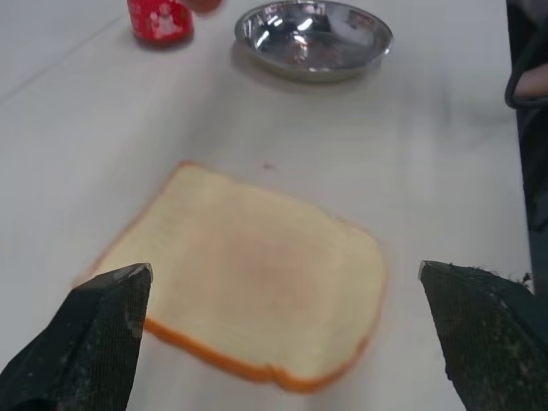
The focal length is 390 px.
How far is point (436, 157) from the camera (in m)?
0.287
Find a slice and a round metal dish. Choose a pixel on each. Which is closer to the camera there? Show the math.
Slice: pixel (254, 288), depth: about 20.9 cm
Round metal dish: pixel (314, 38), depth: about 37.9 cm
Compare the depths: 20.9 < 37.9
Answer: slice
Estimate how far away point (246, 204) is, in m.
0.248
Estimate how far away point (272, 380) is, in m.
0.180
